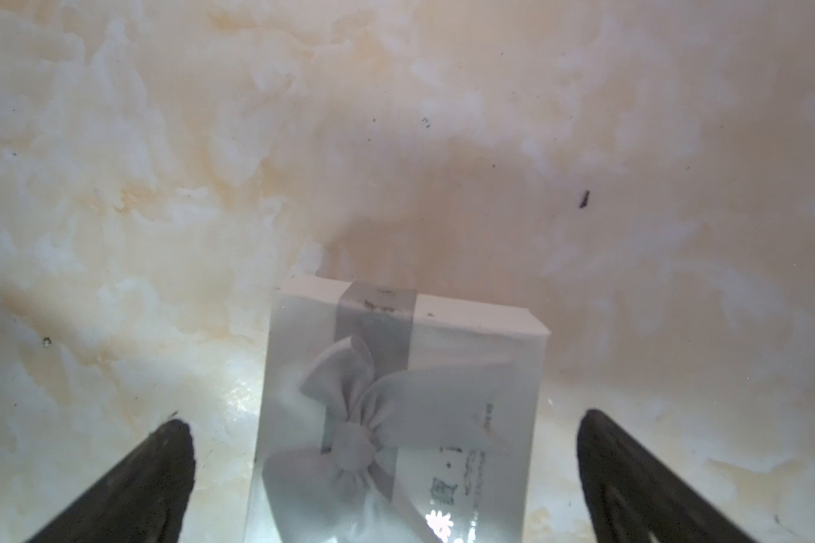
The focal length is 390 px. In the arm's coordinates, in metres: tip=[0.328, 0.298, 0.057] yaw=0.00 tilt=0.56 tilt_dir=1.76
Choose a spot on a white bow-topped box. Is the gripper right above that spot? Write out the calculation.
White bow-topped box: at (397, 423)
Spot straight below the gripper: (388, 433)
Gap right in the image ~ 0.002 m
Gap up in the image ~ 0.003 m
Image right, in the arm's axes = (cos(yaw), sin(yaw)) = (cos(0.00), sin(0.00)) = (1.000, 0.000)
Image up, in the arm's axes = (-sin(yaw), cos(yaw)) = (0.000, 1.000)
Move = gap right * image right + gap up * image up = 0.002 * (1.000, 0.000) + 0.003 * (0.000, 1.000) = (0.002, 0.003) m
New position = tip + move = (0.328, 0.298) + (0.002, 0.003) = (0.330, 0.301) m
Distance to move = sqrt(0.002**2 + 0.003**2) = 0.004 m
Lined up (within 0.02 m)? 0.004 < 0.02, so yes
